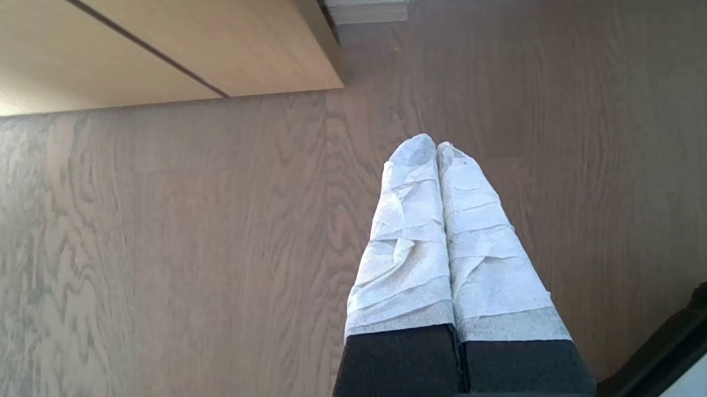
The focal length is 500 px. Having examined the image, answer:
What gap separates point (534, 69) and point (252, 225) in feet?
1.380

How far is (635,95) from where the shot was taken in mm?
619

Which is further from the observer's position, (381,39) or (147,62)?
(381,39)

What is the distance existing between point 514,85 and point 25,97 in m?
0.605

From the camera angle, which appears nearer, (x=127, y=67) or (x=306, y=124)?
(x=127, y=67)

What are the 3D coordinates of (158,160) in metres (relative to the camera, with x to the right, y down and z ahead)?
(-0.256, -0.051, 0.680)

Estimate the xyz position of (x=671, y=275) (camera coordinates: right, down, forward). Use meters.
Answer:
(0.394, 0.096, 0.601)

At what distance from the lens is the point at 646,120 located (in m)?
0.616

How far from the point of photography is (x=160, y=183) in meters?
0.678

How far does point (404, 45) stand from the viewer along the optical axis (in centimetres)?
66.1

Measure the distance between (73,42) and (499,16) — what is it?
495mm

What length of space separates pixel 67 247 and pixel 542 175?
0.630 metres

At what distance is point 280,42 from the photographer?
18.83 inches

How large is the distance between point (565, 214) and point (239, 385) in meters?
0.467

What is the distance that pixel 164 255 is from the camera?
0.675m

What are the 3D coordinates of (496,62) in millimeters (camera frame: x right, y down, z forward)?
(189, -179, 645)

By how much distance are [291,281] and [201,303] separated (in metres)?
0.121

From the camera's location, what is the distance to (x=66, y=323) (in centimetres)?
69.2

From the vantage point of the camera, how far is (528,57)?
64.0 cm

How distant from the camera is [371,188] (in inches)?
25.76

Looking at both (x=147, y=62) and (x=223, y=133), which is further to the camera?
(x=223, y=133)
